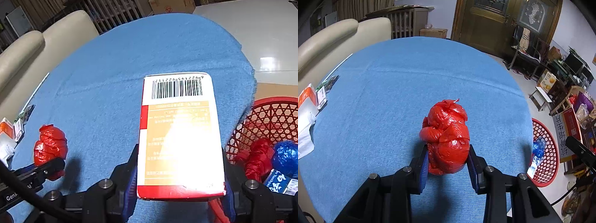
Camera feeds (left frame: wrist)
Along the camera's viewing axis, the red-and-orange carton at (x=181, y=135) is 96 millimetres out.
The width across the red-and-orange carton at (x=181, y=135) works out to 43 millimetres.
